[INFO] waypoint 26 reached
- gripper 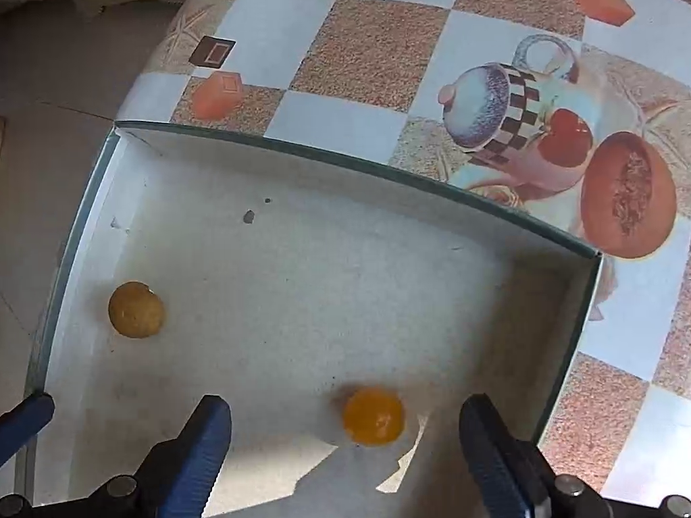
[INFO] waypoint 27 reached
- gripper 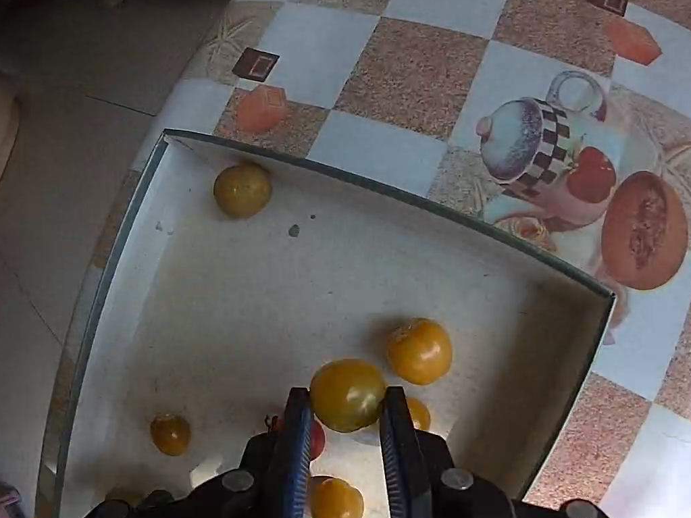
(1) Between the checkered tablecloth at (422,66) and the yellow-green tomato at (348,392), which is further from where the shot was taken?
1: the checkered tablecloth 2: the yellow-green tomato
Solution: 1: the checkered tablecloth
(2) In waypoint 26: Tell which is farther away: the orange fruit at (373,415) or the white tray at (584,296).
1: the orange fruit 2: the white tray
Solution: 1: the orange fruit
